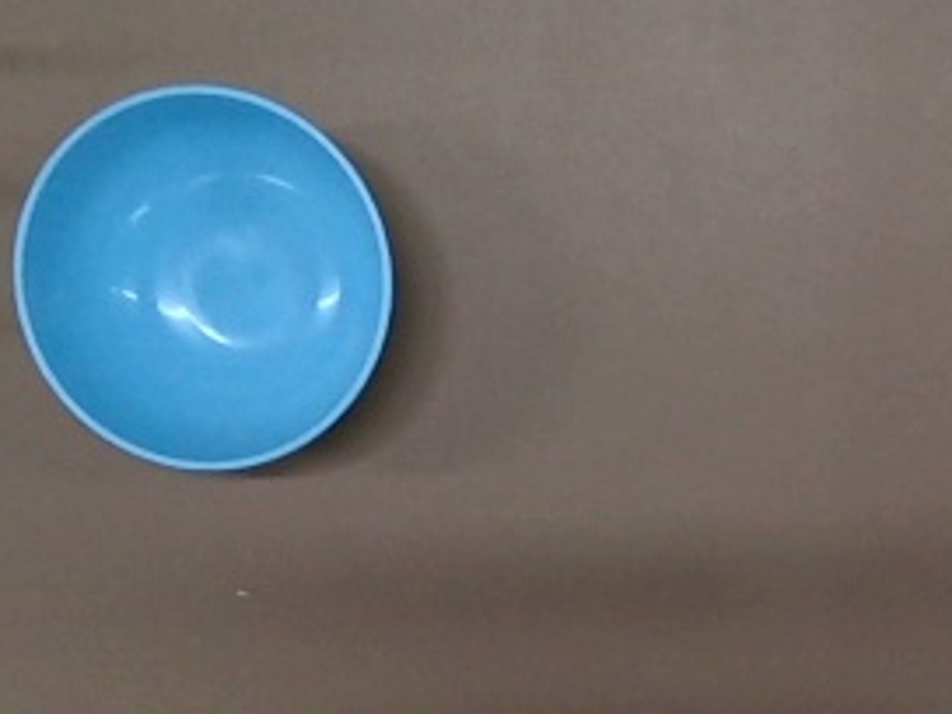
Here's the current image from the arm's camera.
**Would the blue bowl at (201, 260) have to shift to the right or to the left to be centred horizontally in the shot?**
right

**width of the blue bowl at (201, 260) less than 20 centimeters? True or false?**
true

